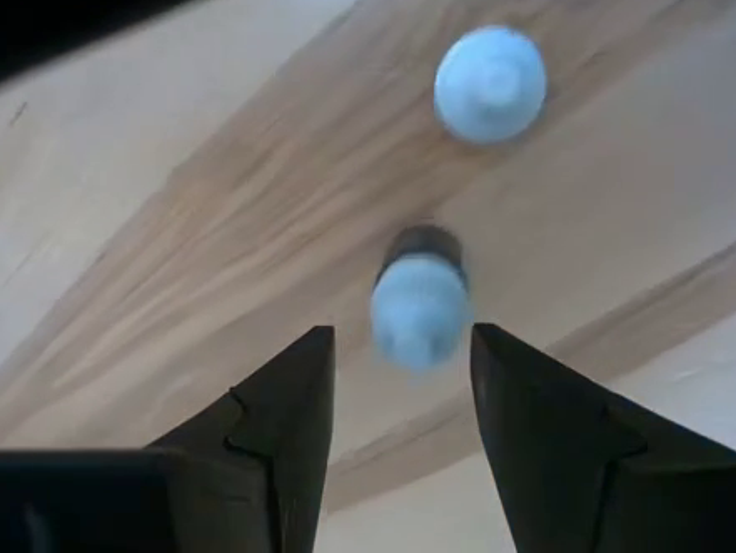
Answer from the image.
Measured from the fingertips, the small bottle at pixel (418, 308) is 0.9 centimetres away.
